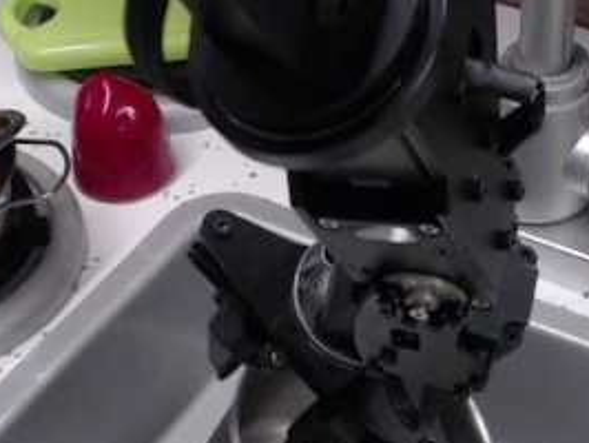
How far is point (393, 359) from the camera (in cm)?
33.8
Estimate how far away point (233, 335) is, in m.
0.416
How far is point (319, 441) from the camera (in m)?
0.427
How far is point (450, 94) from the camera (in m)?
0.254
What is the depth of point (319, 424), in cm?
41.7
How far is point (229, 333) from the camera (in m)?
0.418
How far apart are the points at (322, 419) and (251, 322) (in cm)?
3.7
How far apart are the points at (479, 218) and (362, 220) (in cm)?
2.4
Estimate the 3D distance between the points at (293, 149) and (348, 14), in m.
0.026
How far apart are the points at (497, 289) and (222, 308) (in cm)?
14.2
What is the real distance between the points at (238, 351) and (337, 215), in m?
0.156
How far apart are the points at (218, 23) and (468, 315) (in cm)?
10.8
